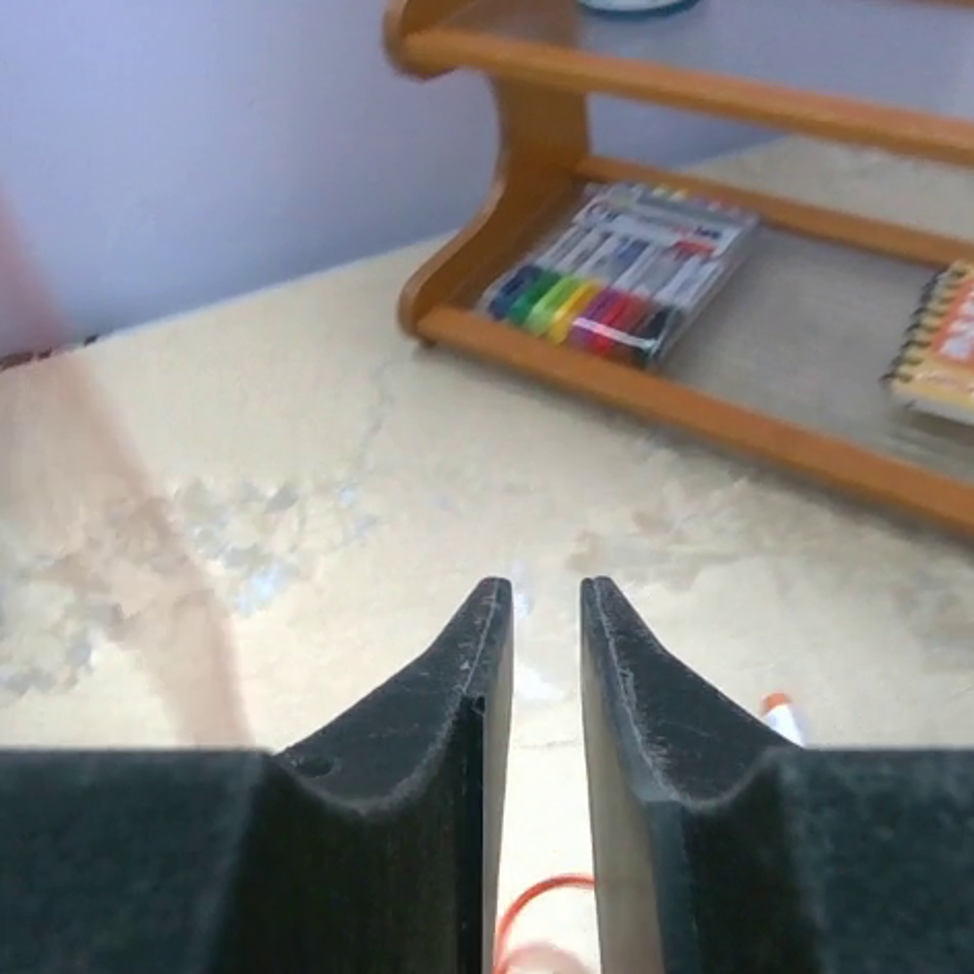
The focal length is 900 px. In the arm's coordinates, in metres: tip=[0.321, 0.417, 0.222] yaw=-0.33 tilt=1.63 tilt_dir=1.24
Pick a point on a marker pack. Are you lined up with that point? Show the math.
Marker pack: pixel (618, 279)
Spot straight below the gripper: (620, 954)
Gap right in the image ≈ 0.018 m
Gap up in the image ≈ 0.322 m
Image right, in the arm's axes = (cos(yaw), sin(yaw)) = (cos(-0.33), sin(-0.33)) = (0.946, -0.324)
Image up, in the arm's axes = (-sin(yaw), cos(yaw)) = (0.324, 0.946)
Move = gap right × image right + gap up × image up = 0.018 × (0.946, -0.324) + 0.322 × (0.324, 0.946) = (0.121, 0.299) m
Target = tip + move = (0.321, 0.417) + (0.121, 0.299) = (0.442, 0.716) m
Distance to move = √(0.121² + 0.299²) = 0.323 m
Lined up (within 0.02 m)? 0.323 ≥ 0.02, so no
